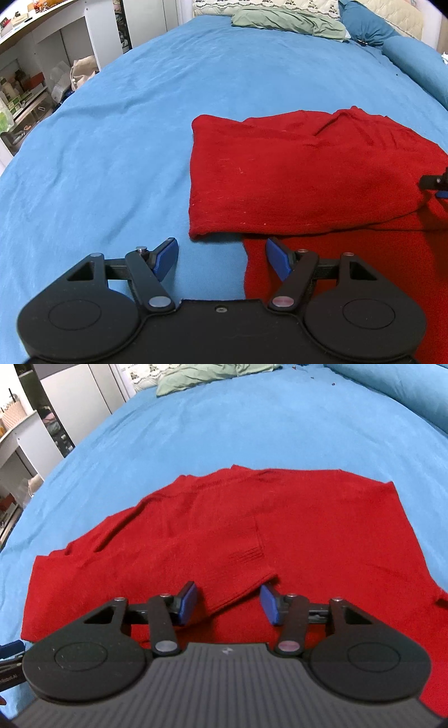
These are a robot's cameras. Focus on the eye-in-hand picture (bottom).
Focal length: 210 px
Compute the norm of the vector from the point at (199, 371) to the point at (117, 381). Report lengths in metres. 0.822 metres
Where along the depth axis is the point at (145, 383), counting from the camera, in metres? The depth is 0.999 metres.
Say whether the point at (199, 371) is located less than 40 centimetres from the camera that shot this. no
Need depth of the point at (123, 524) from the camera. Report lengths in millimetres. 225 millimetres or so.
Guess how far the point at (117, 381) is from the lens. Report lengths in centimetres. It's about 102.8 centimetres away.
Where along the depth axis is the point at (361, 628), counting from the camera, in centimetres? Close to 6.0 centimetres.
